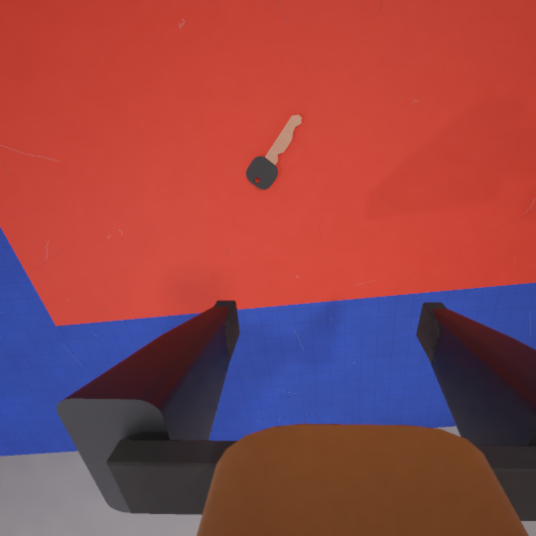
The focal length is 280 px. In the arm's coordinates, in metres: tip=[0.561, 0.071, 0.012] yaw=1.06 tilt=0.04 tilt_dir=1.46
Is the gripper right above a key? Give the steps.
Key: pixel (269, 162)
Going straight down, the gripper lands at: (316, 250)
Gap right in the image ≈ -0.033 m
Gap up in the image ≈ 0.064 m
Image right, in the arm's axes = (cos(yaw), sin(yaw)) = (cos(1.06), sin(1.06)) = (0.489, 0.872)
Image up, in the arm's axes = (-sin(yaw), cos(yaw)) = (-0.872, 0.489)
Move = gap right × image right + gap up × image up = -0.033 × (0.489, 0.872) + 0.064 × (-0.872, 0.489) = (-0.072, 0.003) m
Target = tip + move = (0.561, 0.071) + (-0.072, 0.003) = (0.489, 0.074) m
Distance to move = √((-0.072)² + 0.003²) = 0.072 m
Lined up (within 0.02 m)? 0.072 ≥ 0.02, so no
